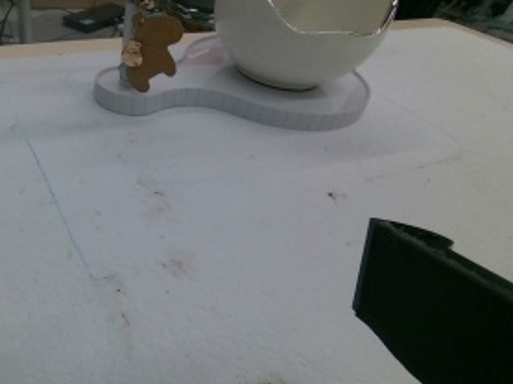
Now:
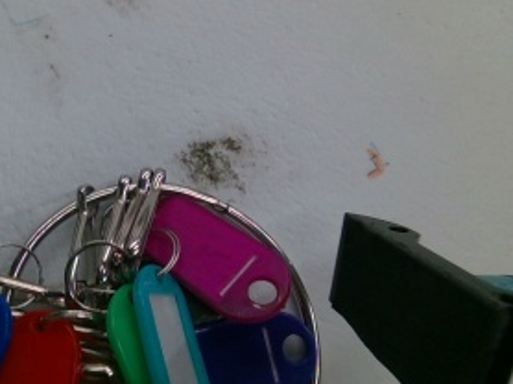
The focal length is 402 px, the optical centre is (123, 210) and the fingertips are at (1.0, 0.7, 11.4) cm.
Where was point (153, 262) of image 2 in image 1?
out of view
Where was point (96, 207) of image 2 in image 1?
out of view
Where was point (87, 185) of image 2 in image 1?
out of view
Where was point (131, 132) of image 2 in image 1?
[189, 375]
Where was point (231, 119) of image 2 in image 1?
[269, 366]
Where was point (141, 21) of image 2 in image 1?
[189, 281]
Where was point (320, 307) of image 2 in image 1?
out of view
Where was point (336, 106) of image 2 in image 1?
[351, 357]
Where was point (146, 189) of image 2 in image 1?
out of view
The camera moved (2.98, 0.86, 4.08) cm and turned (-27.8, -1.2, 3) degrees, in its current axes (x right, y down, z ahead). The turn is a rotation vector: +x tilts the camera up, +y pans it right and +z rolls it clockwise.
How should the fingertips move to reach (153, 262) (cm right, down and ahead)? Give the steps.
In image 1: out of view, so can't triangulate
Depth by eye ≈ 11.4 cm
Right of the camera = (x − centre x) × depth / focal length = (153 − 123) × 11.4 / 402 = 0.9 cm
Down from the camera = (y − centre y) × depth / focal length = (262 − 210) × 11.4 / 402 = 1.5 cm
From the fingertips = (right, down, depth) − fingertips = (0.9, 1.5, 11.4) − (1.0, 0.7, 11.4) = (-0.1, 0.8, 0.0) cm
Between the fingers? yes
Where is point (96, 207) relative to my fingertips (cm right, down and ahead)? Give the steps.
In image 1: out of view, so can't triangulate
Depth by eye ≈ 12.1 cm
Right of the camera = (x − centre x) × depth / focal length = (96 − 123) × 12.1 / 402 = -0.8 cm
Down from the camera = (y − centre y) × depth / focal length = (207 − 210) × 12.1 / 402 = -0.1 cm
From the fingertips = (right, down, depth) − fingertips = (-0.8, -0.1, 12.1) − (1.0, 0.7, 11.4) = (-1.8, -0.8, 0.7) cm
Between the fingers? maybe
